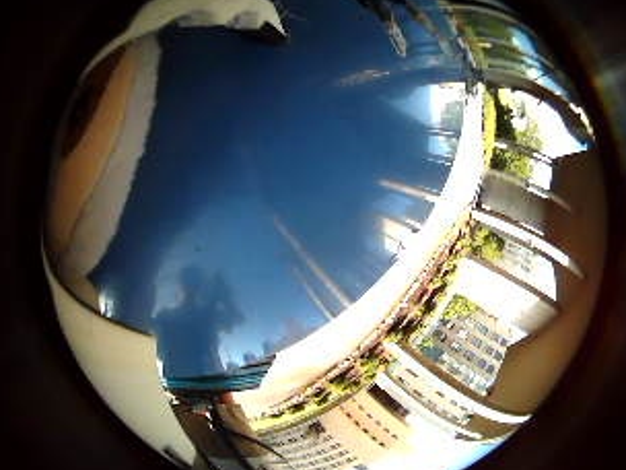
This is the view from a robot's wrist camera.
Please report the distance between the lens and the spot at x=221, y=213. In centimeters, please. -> 6.5 cm
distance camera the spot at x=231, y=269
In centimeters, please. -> 7.9 cm
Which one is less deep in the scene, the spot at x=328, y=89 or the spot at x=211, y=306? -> The spot at x=328, y=89
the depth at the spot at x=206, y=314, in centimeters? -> 8.2 cm
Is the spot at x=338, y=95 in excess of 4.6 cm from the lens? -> Yes
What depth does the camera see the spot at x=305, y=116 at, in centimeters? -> 6.4 cm
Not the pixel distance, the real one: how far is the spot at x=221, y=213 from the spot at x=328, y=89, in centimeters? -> 8.4 cm
